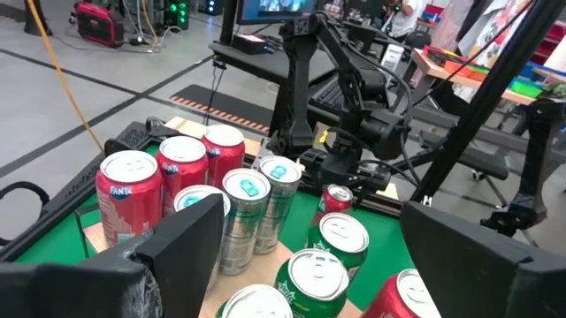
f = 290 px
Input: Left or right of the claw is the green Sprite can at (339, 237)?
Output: right
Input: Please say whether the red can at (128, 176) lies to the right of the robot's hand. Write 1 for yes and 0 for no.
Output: 0
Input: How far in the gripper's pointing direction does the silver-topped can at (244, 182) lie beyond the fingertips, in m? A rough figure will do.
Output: 0.19 m
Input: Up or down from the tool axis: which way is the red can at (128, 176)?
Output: down
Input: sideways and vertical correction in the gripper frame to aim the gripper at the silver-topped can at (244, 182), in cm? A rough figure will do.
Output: 6 cm to the left; 7 cm down
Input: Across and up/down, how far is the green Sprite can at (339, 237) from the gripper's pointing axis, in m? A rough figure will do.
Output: 0.05 m to the right; 0.12 m down
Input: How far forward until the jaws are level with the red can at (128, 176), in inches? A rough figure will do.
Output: 7 in
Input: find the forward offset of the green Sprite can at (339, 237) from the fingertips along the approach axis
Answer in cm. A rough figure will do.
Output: 16 cm
